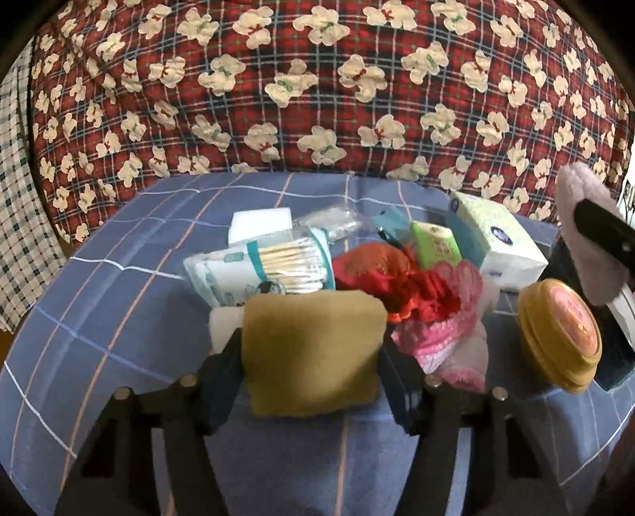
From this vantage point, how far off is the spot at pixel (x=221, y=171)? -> 414 millimetres
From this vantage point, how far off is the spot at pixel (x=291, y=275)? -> 165 millimetres
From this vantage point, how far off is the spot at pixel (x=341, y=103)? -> 295 millimetres
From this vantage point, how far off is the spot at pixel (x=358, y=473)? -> 97 millimetres
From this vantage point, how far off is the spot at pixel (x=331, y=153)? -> 361 millimetres
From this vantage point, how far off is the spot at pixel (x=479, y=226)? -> 201 millimetres
